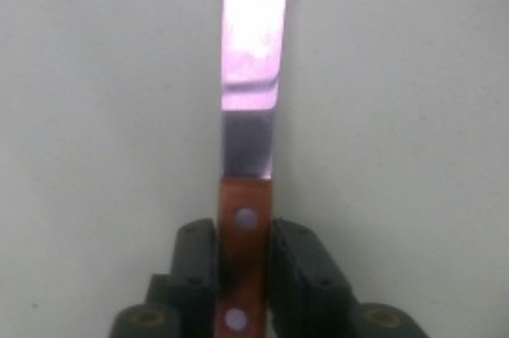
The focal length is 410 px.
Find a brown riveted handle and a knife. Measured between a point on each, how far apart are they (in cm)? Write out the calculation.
Brown riveted handle: pixel (246, 194), depth ≈ 8.8 cm
Knife: pixel (252, 149), depth ≈ 9.0 cm
Gap across the image ≈ 1.0 cm
Depth gap = 9.0 - 8.8 = 0.2 cm
Straight-line distance = √(gap across the image² + depth gap²) = √(1.0² + 0.2²) = 1.0 cm
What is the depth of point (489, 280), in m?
0.11
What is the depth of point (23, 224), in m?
0.13
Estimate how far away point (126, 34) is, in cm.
11.3
